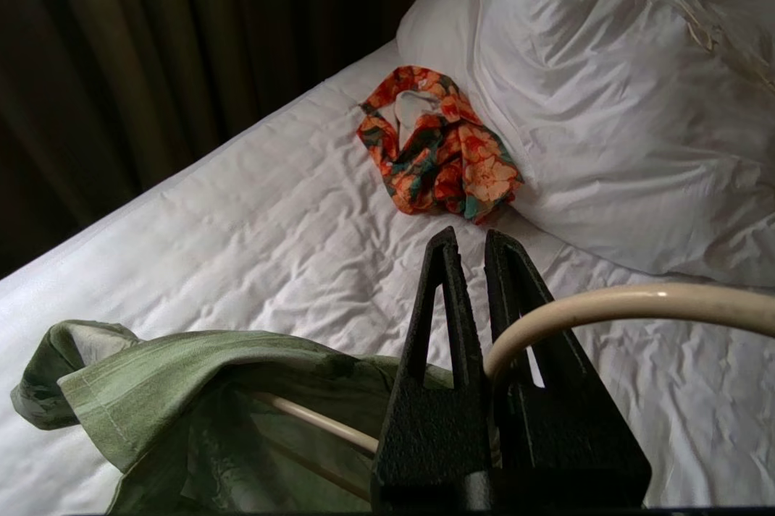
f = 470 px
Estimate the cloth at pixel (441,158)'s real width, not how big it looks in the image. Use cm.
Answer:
Probably around 22.4 cm.
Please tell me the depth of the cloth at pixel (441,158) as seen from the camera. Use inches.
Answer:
33.5 in or so.
